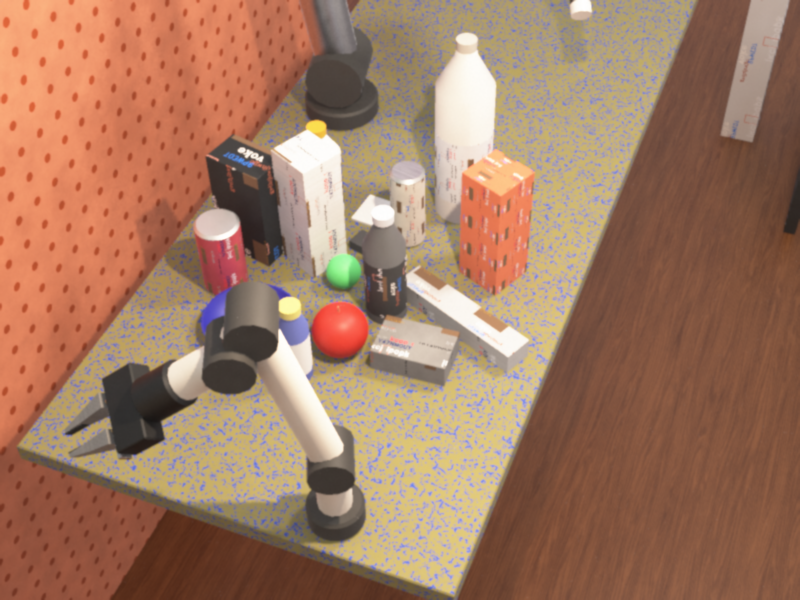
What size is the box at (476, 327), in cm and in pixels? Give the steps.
Real span ≈ 21.0 cm
Edges: (407, 279), (522, 359)
Span in pixels = √((522 - 407)² + (359 - 279)²) = 140 px
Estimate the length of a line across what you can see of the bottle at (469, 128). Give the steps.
Real span ≈ 8.5 cm
Edges: (435, 128), (493, 128)
Span in pixels = 493 - 435 = 58 px
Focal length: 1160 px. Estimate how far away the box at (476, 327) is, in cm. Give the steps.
Distance = focal length × real span / span in pixels = 1160 × 21.0 / 140 = 174.0 cm
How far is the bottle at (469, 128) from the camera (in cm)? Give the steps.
Distance = focal length × real span / span in pixels = 1160 × 8.5 / 58 = 170.0 cm
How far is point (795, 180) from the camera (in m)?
3.23
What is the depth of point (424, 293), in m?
1.67
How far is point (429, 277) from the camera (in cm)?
169.4
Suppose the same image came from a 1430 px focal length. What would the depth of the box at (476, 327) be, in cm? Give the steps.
Distance = focal length × real span / span in pixels = 1430 × 21.0 / 140 = 214.5 cm
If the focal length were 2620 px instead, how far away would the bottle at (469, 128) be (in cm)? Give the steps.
Distance = focal length × real span / span in pixels = 2620 × 8.5 / 58 = 384.0 cm
